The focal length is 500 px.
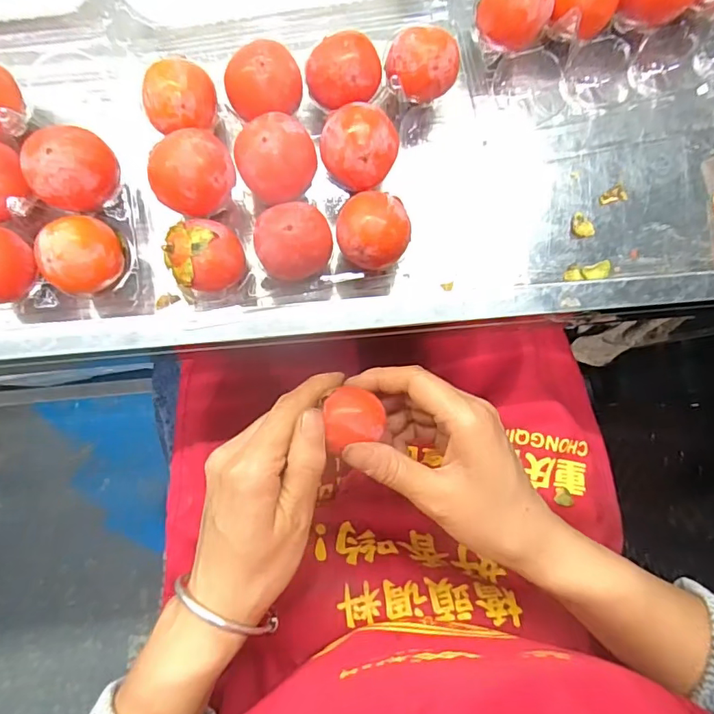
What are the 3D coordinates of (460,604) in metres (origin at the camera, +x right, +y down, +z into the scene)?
(0.070, 0.167, 0.339)

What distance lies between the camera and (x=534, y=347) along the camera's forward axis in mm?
404

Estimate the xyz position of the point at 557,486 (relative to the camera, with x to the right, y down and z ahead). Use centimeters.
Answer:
(16.2, 10.5, 40.4)

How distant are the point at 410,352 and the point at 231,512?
0.235m

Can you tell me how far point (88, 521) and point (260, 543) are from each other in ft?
3.287

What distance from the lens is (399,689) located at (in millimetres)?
221

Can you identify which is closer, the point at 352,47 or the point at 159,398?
the point at 352,47

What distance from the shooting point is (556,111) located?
32.7 cm

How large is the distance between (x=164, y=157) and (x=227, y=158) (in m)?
0.031

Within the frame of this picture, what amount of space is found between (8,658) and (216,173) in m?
1.220

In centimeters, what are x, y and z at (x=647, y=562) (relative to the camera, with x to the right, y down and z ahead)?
(49.6, 35.1, 85.5)

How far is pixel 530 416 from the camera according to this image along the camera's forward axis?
0.408m

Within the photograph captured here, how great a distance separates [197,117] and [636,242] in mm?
280

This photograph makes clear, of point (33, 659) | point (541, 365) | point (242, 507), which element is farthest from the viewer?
point (33, 659)

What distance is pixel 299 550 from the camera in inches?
11.11

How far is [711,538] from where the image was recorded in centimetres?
69.7

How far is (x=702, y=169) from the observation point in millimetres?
338

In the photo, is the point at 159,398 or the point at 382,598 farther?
the point at 159,398

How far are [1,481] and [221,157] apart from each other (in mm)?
1106

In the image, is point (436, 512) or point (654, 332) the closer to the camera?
point (436, 512)

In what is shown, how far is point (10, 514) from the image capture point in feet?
3.454

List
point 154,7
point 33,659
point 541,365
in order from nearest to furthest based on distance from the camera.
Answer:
point 154,7
point 541,365
point 33,659

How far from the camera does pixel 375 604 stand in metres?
0.338
